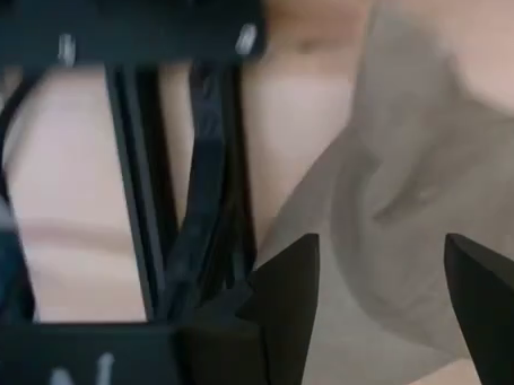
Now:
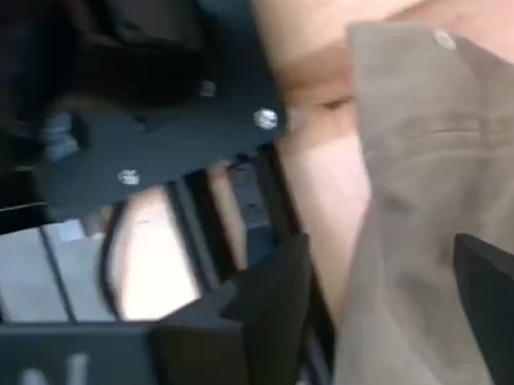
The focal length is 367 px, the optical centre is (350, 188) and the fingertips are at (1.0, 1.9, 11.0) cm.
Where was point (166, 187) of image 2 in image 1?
[111, 74]
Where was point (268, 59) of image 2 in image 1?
out of view
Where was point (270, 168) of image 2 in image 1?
[232, 87]
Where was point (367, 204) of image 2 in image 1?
[324, 150]
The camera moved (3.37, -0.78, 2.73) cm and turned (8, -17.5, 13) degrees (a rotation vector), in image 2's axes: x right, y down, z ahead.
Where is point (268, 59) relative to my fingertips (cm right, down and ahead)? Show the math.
Same point in image 1: out of view, so can't triangulate
Depth by eye ≈ 17.6 cm
Right of the camera = (x - centre x) * depth / focal length = (268 - 350) * 17.6 / 367 = -3.9 cm
Down from the camera = (y - centre y) * depth / focal length = (59 - 188) * 17.6 / 367 = -6.2 cm
From the fingertips = (right, down, depth) - fingertips = (-3.9, -6.2, 17.6) - (1.0, 1.9, 11.0) = (-4.9, -8.1, 6.6) cm
If I closed now, would that point be between the fingertips? no
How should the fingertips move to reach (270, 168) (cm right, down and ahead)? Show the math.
Same point in image 1: (232, 87)
Lens distortion: small
Without the rotation = (232, 87) rotated by (-8, 17.5, -13) degrees = (336, 159)
Disparity in x = 336 - 270 = 66 px
Pixels from centre = 336 - 350 = -14 px
Depth = (focal length * move right - pixels from centre * move ahead) / disparity = (367 * 3.37 - (-14) * 2.73) / 66 = (1236.79 - (-38.22)) / 66 = 1275.01 / 66 = 19.3 cm
Right of the camera = (x - centre x) * depth / focal length = (270 - 350) * 19.3 / 367 = -4.2 cm
Down from the camera = (y - centre y) * depth / focal length = (168 - 188) * 19.3 / 367 = -1.1 cm
From the fingertips = (right, down, depth) - fingertips = (-4.2, -1.1, 19.3) - (1.0, 1.9, 11.0) = (-5.2, -3.0, 8.3) cm
If I closed now, would that point be between the fingertips? no
